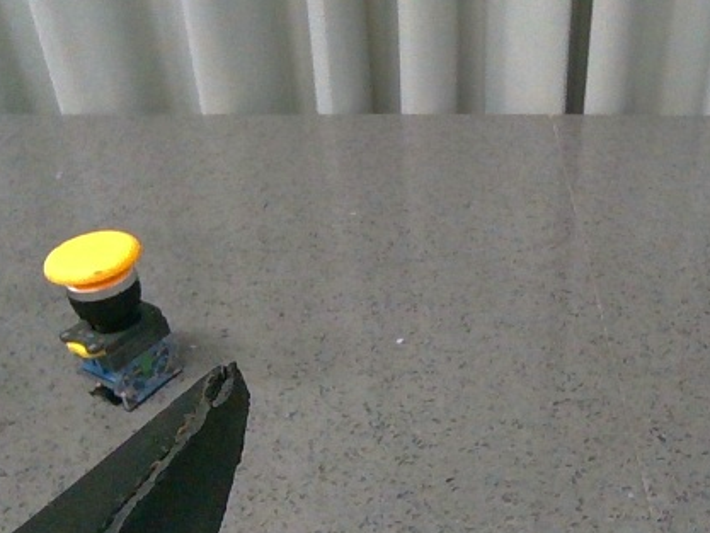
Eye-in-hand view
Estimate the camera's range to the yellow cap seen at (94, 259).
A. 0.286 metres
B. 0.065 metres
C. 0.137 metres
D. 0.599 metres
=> A.
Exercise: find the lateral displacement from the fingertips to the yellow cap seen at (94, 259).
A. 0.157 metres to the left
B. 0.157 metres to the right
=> A.
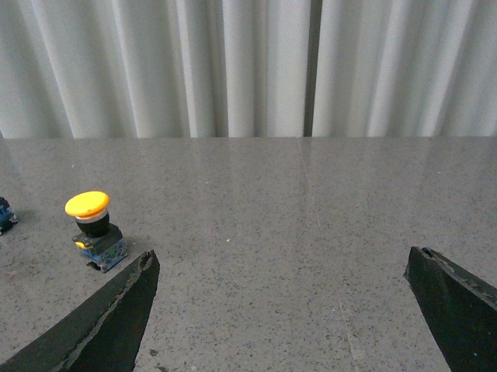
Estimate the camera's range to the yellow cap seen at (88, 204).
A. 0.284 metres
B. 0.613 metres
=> A.
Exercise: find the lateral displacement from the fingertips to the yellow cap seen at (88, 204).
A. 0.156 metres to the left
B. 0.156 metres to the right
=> A.
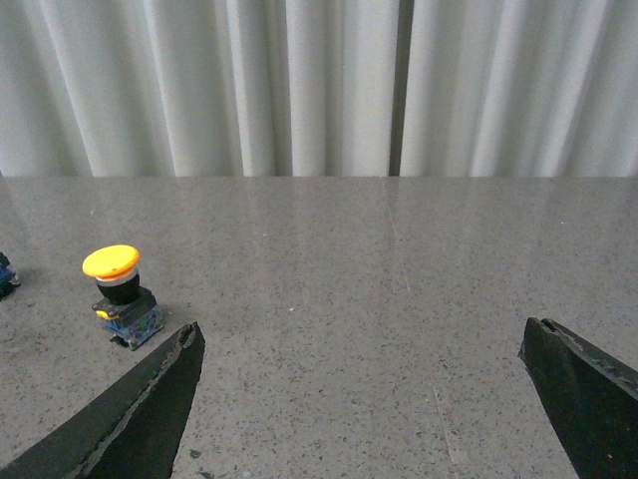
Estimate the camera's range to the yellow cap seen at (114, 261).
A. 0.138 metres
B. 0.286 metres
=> B.
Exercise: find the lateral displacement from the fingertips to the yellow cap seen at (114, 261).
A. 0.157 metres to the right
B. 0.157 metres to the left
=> B.
